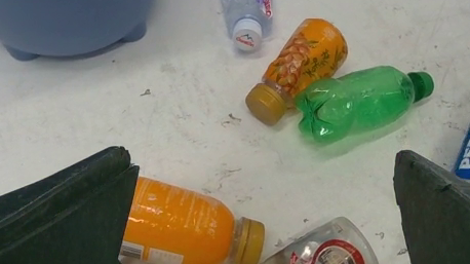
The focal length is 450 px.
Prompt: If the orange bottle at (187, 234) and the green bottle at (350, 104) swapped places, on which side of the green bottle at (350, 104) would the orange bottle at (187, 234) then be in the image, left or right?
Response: Right.

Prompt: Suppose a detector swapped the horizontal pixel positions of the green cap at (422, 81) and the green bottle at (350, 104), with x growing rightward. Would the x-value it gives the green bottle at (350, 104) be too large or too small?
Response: Too large.

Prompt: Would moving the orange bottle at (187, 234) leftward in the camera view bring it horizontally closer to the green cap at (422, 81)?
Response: No.

